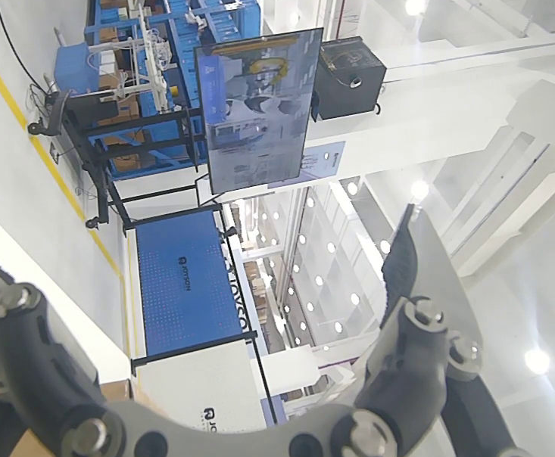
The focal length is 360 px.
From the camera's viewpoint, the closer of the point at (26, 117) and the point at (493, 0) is the point at (26, 117).
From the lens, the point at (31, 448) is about 0.3 m away.
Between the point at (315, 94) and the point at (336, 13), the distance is 2.3 m.
